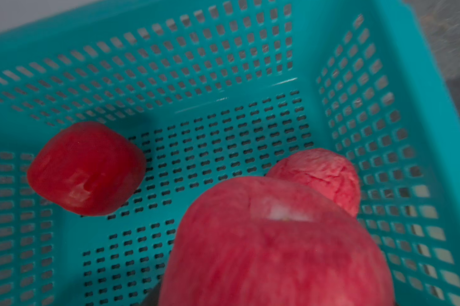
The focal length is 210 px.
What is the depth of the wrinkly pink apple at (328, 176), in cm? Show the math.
True size ≈ 5.4 cm
Edges: (286, 157), (360, 192)
Size in pixels = sqrt((360 - 286)^2 + (192 - 157)^2) = 82 px
Depth = focal length * true size / size in pixels = 210 * 5.4 / 82 = 13.8 cm
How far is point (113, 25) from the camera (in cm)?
14.4
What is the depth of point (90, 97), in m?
0.193
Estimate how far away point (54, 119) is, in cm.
20.7
